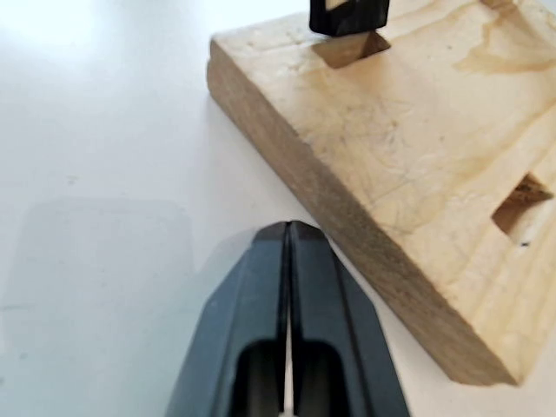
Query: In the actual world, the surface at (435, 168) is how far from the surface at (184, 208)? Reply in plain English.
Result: Around 87 mm.
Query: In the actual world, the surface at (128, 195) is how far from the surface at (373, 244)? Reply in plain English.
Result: Around 85 mm.
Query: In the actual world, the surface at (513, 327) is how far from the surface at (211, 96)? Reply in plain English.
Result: Around 136 mm.
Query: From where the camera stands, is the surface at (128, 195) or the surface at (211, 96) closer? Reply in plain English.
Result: The surface at (128, 195) is closest.
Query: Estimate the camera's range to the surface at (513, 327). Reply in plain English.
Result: It's 73 mm away.
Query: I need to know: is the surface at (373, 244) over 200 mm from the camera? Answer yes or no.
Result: no
